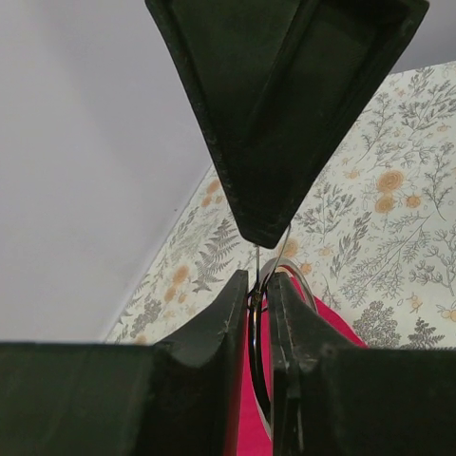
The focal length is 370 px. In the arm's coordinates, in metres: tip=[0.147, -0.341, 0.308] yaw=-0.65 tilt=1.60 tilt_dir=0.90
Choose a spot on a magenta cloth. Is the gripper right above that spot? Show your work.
Magenta cloth: pixel (254, 441)
Going straight down, the gripper lands at: (434, 434)
Offset right in the picture ~ -0.195 m
Offset up in the picture ~ 0.017 m
Picture right, in the arm's axes = (cos(yaw), sin(yaw)) = (cos(-0.65), sin(-0.65)) = (0.796, -0.605)
Picture up, in the arm's axes = (-sin(yaw), cos(yaw)) = (0.605, 0.796)
Move = offset right * picture right + offset up * picture up = -0.195 * (0.796, -0.605) + 0.017 * (0.605, 0.796) = (-0.145, 0.132) m
Target = tip + move = (0.147, -0.341) + (-0.145, 0.132) = (0.002, -0.209) m
Distance to move = sqrt((-0.145)**2 + 0.132**2) = 0.196 m
Lined up (within 0.02 m)? 0.196 >= 0.02, so no
